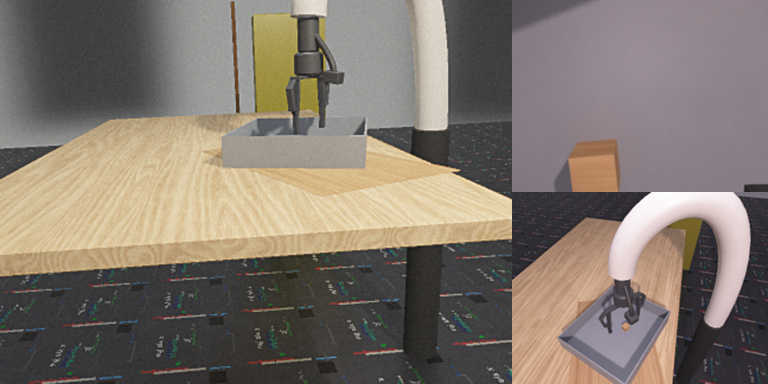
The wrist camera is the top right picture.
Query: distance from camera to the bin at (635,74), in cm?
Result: The camera is 14.2 centimetres from the bin at (635,74).
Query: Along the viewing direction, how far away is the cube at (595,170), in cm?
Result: Around 12.8 centimetres.
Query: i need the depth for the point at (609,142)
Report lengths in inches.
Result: I'd estimate 5.7 inches.
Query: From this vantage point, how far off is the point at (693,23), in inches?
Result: I'd estimate 5.4 inches.
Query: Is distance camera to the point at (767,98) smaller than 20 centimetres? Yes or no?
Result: yes
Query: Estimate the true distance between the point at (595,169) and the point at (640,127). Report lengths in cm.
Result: That's roughly 3.3 centimetres.
